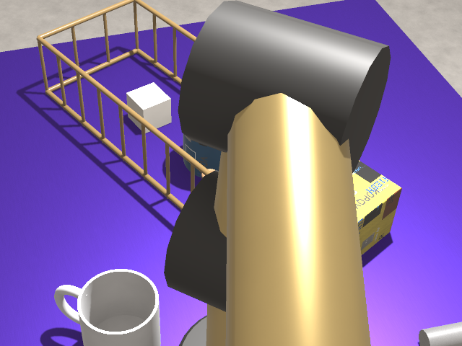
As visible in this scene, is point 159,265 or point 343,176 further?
point 159,265

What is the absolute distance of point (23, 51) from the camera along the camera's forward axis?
1.170 meters

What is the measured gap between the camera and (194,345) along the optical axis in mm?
759

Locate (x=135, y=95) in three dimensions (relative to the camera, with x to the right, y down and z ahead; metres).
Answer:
(-0.129, -0.105, 1.031)

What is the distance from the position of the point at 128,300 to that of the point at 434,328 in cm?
32.2

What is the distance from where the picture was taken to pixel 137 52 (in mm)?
1171

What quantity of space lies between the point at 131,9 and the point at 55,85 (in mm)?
1652

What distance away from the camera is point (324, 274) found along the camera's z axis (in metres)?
0.420

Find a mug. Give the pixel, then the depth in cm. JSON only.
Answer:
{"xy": [115, 309], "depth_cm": 81.0}

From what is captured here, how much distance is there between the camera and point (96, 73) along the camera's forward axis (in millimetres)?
1137

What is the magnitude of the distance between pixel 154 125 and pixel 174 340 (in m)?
0.343

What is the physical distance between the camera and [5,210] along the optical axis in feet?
3.049

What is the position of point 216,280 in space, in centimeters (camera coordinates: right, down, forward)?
(-1.1, 8.4, 59.5)

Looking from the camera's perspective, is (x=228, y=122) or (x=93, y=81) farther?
(x=93, y=81)

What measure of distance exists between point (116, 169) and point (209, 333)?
1.184 ft

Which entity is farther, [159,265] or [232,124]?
[159,265]

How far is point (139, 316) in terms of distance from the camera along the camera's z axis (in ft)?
2.676

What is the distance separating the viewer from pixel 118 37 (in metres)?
1.208
